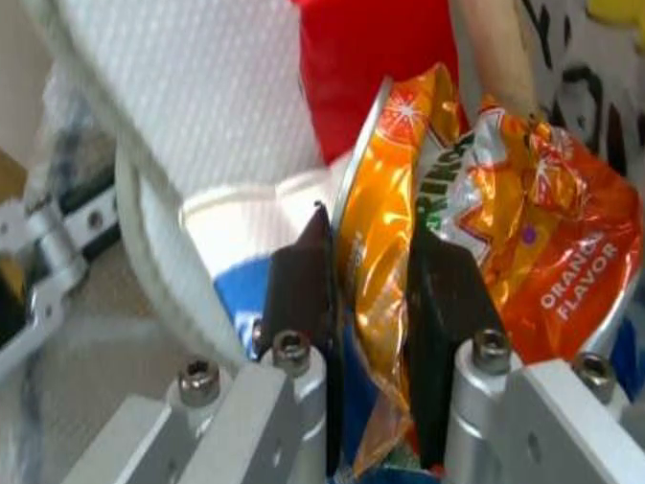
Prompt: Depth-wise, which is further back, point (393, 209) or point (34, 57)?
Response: Point (34, 57).

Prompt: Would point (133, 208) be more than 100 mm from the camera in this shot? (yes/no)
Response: Yes.

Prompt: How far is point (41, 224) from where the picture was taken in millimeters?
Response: 168 mm.

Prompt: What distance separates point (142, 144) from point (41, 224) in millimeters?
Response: 51 mm.

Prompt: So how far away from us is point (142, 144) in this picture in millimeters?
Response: 150 mm.

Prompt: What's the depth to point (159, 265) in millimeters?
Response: 161 mm.

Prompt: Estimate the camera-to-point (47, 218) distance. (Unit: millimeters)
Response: 169 mm.

